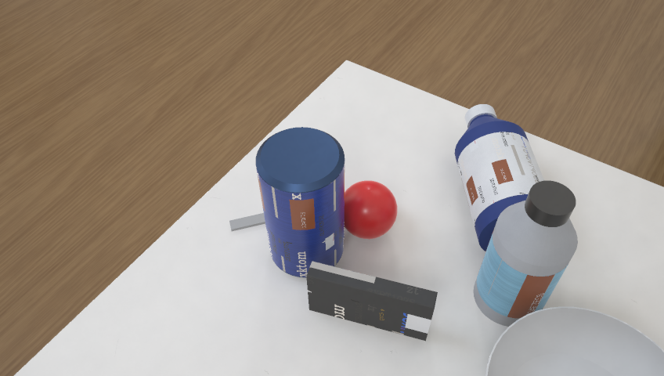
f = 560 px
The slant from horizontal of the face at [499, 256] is 89°.
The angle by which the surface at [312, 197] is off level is 90°.
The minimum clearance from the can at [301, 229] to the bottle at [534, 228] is 116 millimeters.
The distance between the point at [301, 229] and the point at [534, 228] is 167 millimeters.
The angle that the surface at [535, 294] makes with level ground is 90°.
